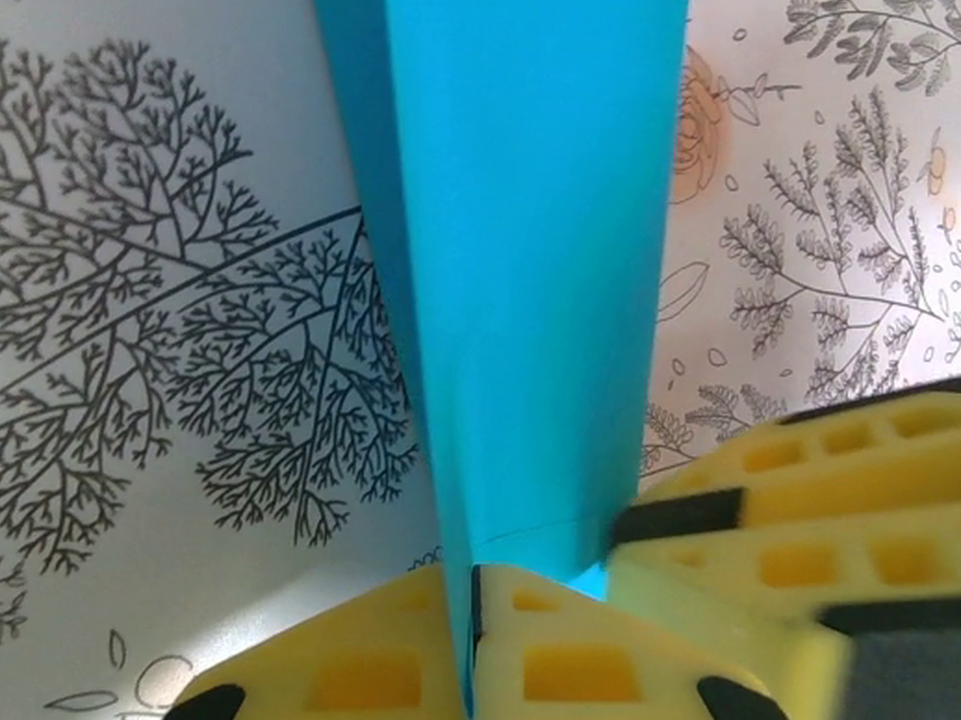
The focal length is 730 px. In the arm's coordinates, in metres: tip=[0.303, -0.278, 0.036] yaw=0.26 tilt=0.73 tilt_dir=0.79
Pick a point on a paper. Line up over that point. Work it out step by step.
Paper: pixel (544, 223)
Going straight down, the gripper lands at: (385, 549)
Gap right in the image ≈ 0.024 m
Gap up in the image ≈ 0.050 m
Image right, in the arm's axes = (cos(yaw), sin(yaw)) = (cos(0.26), sin(0.26)) = (0.966, 0.257)
Image up, in the arm's axes = (-sin(yaw), cos(yaw)) = (-0.257, 0.966)
Move = gap right × image right + gap up × image up = 0.024 × (0.966, 0.257) + 0.050 × (-0.257, 0.966) = (0.010, 0.054) m
New position = tip + move = (0.303, -0.278) + (0.010, 0.054) = (0.313, -0.224) m
Length of the move = √(0.010² + 0.054²) = 0.055 m
Lined up before the move (within 0.02 m)? 0.055 ≥ 0.02, so no
